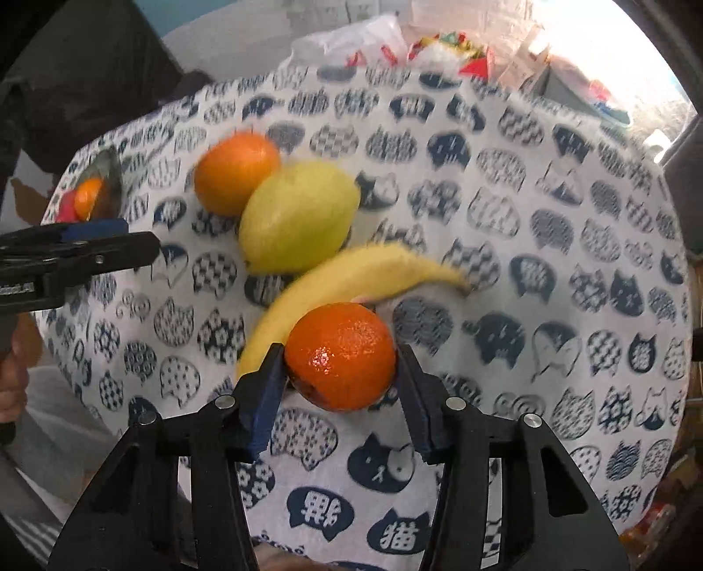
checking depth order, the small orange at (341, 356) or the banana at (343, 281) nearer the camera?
The small orange is closer.
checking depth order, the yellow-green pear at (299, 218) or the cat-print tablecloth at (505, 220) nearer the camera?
The yellow-green pear is closer.
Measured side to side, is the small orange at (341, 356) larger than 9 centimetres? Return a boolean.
false
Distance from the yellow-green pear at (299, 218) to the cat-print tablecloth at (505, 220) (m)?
Roughly 0.146 metres in a straight line.
